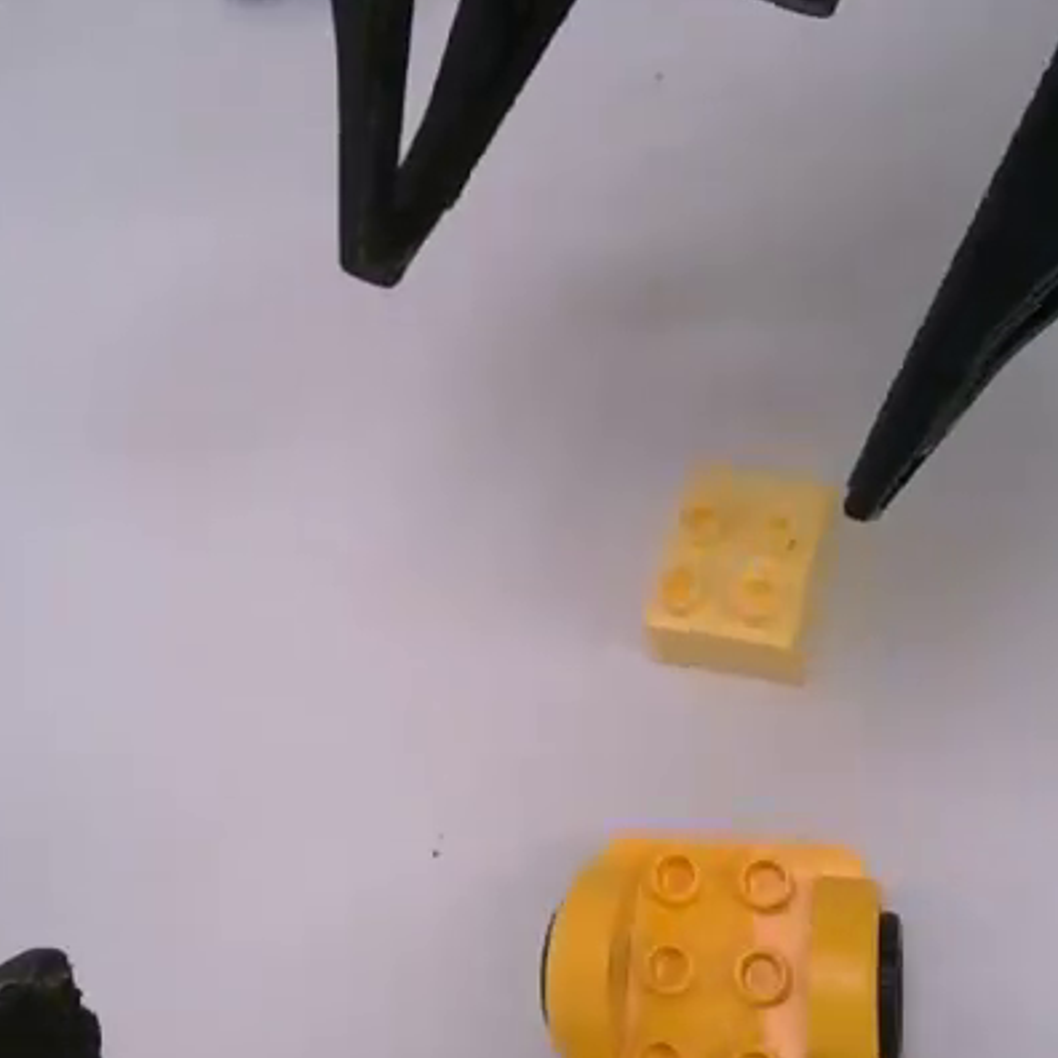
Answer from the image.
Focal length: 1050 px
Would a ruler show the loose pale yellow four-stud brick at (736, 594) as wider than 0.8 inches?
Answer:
yes
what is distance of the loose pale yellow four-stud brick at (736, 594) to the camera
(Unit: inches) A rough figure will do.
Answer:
about 8 inches
